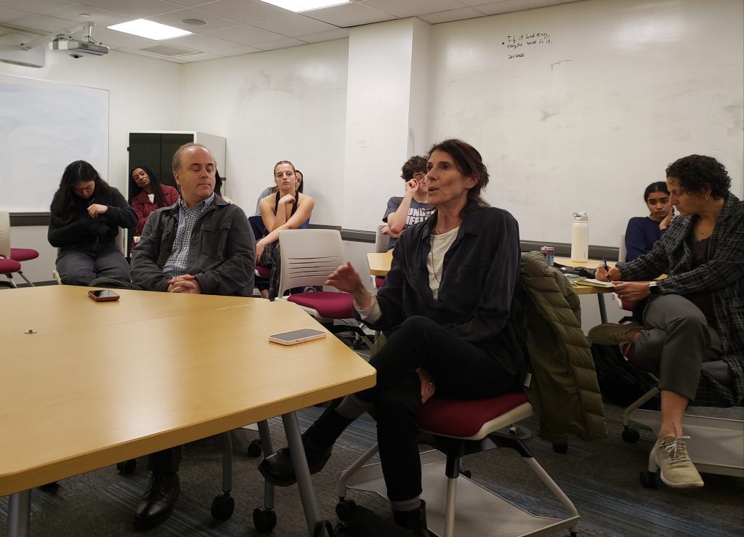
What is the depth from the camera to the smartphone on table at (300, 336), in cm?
162.1
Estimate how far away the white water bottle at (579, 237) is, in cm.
343.9
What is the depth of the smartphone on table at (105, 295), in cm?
214.1
